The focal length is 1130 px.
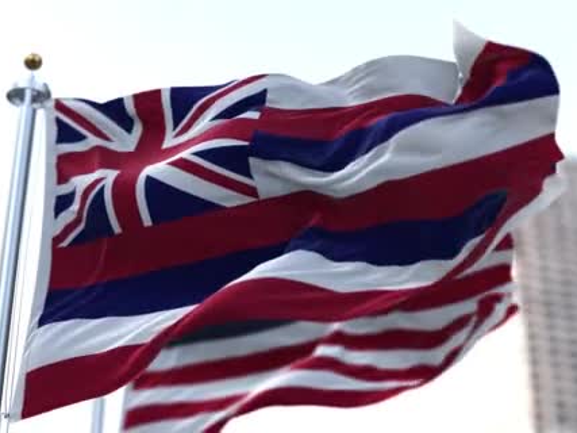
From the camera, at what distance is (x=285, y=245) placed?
7.10 m

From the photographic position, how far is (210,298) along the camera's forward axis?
6.69 meters

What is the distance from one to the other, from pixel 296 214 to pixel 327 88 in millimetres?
1031

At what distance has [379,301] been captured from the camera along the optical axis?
690 cm

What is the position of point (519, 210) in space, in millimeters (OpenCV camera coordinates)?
(1530, -40, 7466)

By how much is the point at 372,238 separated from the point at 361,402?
1.03m

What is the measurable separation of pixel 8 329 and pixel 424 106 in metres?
3.12

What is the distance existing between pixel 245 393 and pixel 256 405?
14 centimetres

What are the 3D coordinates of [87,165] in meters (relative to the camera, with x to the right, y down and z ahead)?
(-1.29, -0.33, 7.30)

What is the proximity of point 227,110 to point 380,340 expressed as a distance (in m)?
1.82

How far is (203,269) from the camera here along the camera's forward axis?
697 centimetres

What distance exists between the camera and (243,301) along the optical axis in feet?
21.5

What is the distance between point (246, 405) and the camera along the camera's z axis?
6.60 metres

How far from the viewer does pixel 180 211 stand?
710cm

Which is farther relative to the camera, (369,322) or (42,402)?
(369,322)

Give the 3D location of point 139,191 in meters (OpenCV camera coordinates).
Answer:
(-0.93, -0.16, 7.13)

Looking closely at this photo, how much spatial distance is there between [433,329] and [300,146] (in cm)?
153

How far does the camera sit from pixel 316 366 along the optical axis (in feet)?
23.2

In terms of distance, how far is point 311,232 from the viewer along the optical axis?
7112mm
